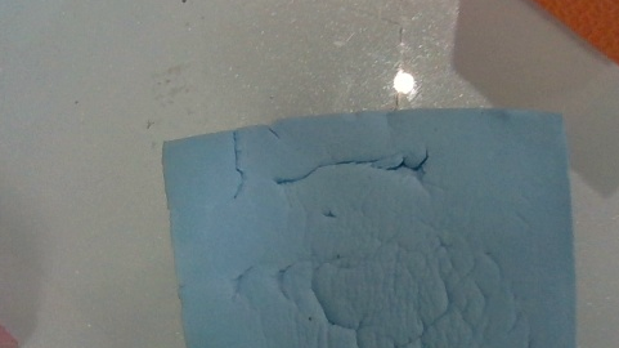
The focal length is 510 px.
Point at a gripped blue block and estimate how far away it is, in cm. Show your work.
Location: (373, 262)
Edge pixels: (185, 329), (574, 314)
Span in the image = √((574 - 185)² + (329 - 314)²) = 389 px
Physical span ≈ 5.3 cm
Depth = focal length × physical span / span in the image = 510 × 5.3 / 389 = 6.9 cm
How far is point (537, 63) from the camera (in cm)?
16.0
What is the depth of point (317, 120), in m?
0.07
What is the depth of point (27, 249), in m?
0.17
